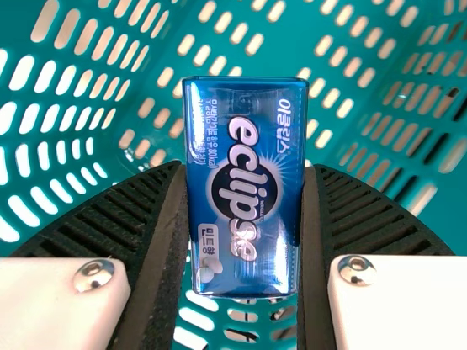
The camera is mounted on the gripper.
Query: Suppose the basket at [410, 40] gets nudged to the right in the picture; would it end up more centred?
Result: no
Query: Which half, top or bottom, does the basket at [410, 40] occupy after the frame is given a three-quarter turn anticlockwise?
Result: bottom
